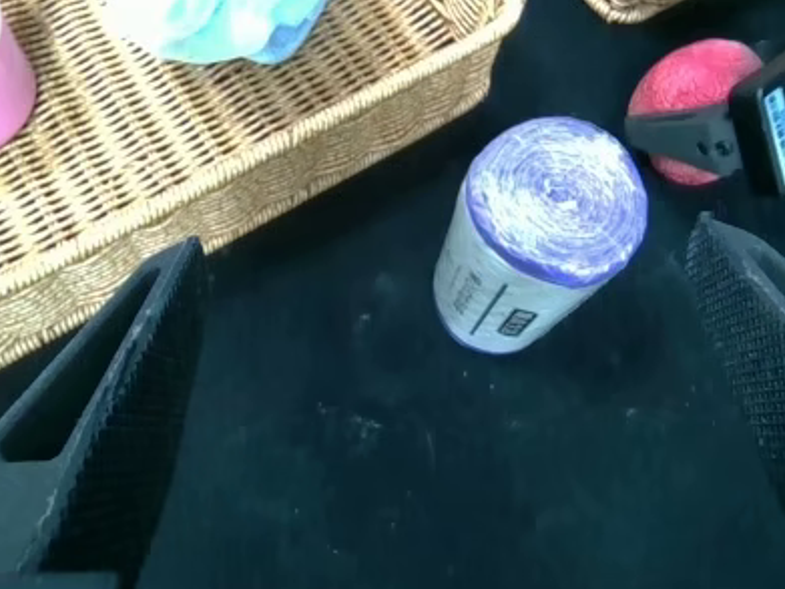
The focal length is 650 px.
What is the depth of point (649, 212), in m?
0.357
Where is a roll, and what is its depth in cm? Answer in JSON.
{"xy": [549, 226], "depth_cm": 22.1}
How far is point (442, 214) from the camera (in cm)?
34.4
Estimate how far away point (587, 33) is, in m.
0.393
